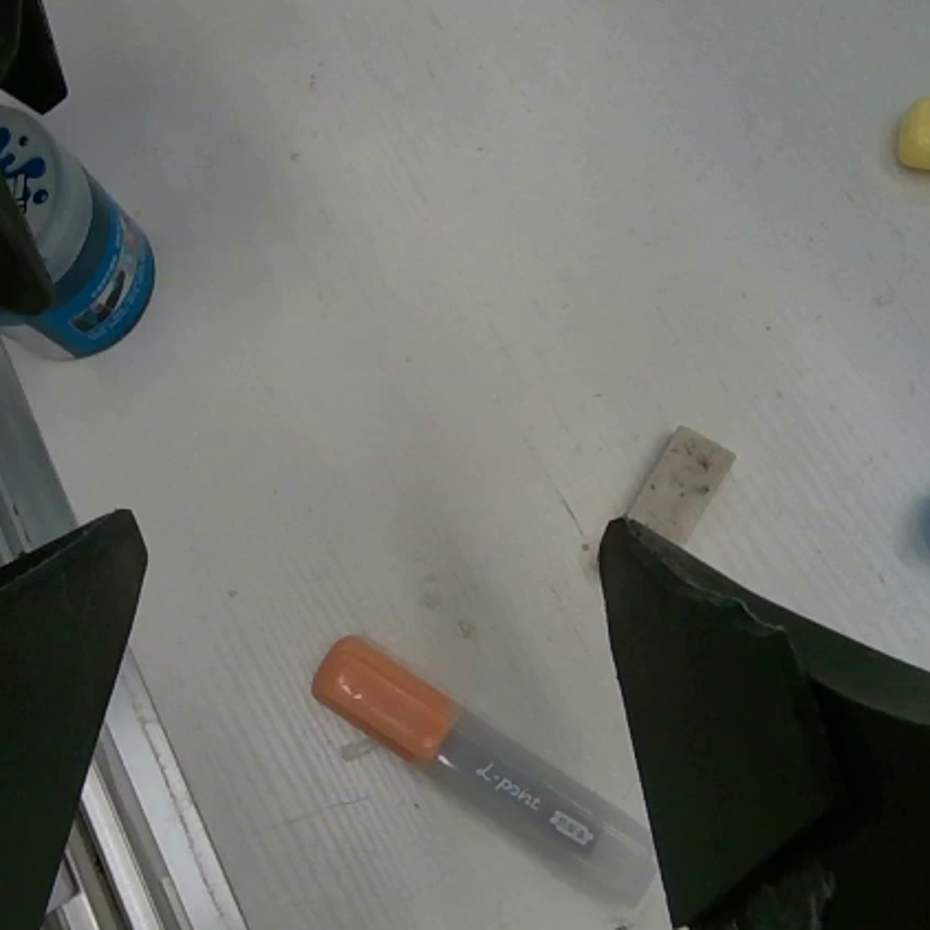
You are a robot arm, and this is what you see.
Prompt: Estimate the actual length of the orange highlighter.
A. 11.8 cm
B. 55.1 cm
C. 25.5 cm
D. 119.1 cm
Response: A

Prompt: Please work out how wide the orange highlighter is.
A. 2.2 cm
B. 3.5 cm
Response: A

